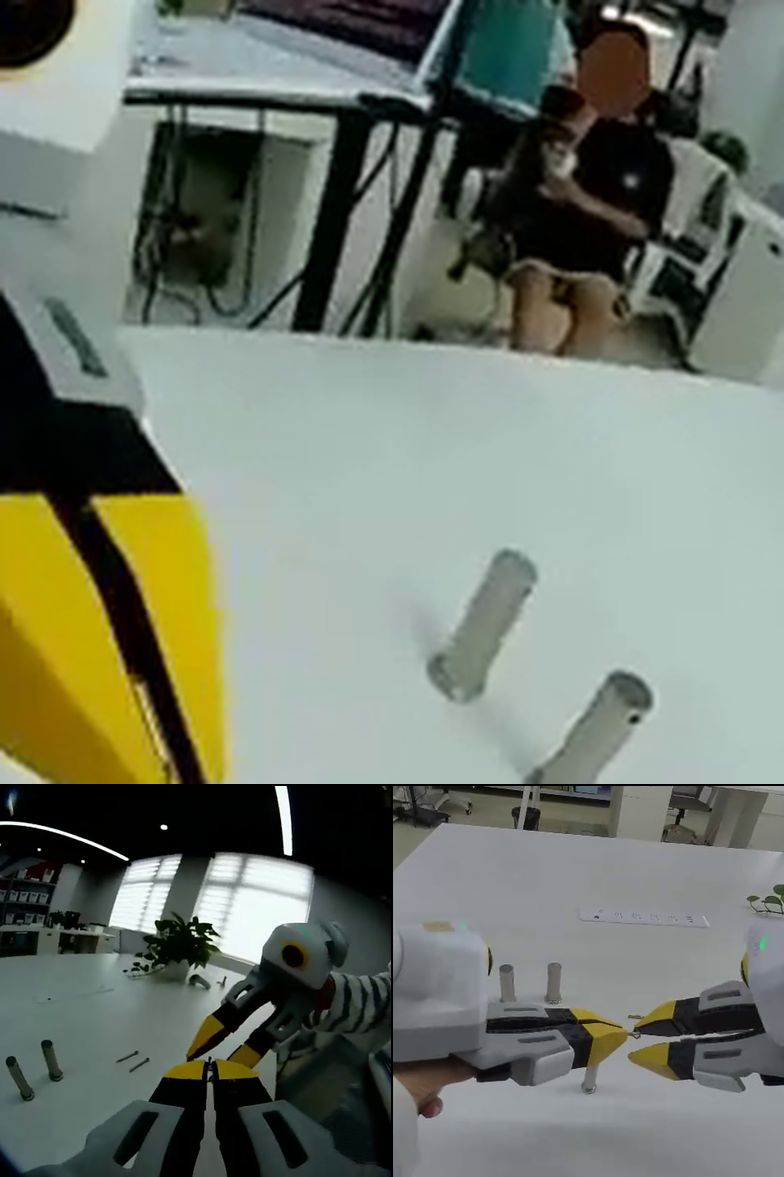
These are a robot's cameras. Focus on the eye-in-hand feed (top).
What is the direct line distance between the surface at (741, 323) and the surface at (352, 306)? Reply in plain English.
My estimate is 2.00 meters.
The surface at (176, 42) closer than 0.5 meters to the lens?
nope
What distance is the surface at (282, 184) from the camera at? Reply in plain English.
Depth: 2.15 meters.
